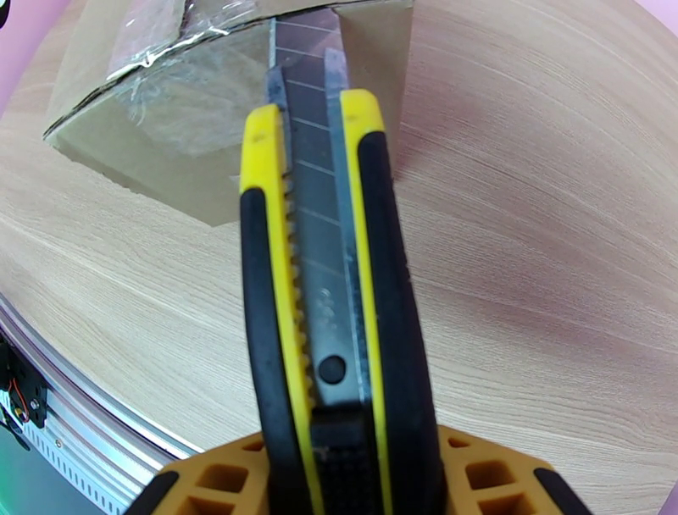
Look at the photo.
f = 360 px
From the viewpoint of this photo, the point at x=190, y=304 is 24.8 centimetres away.
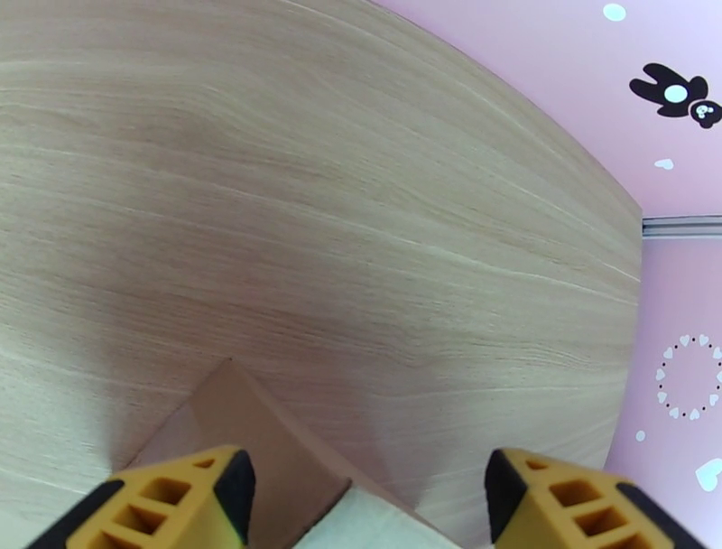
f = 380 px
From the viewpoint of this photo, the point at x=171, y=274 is 20.6 centimetres away.
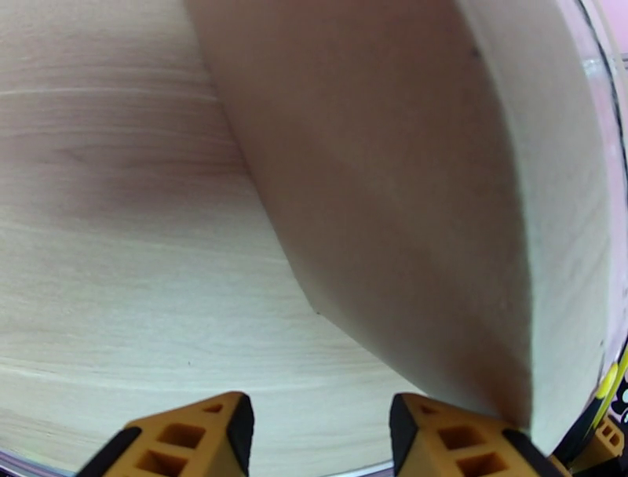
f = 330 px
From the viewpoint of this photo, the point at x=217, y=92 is 16.2 centimetres away.
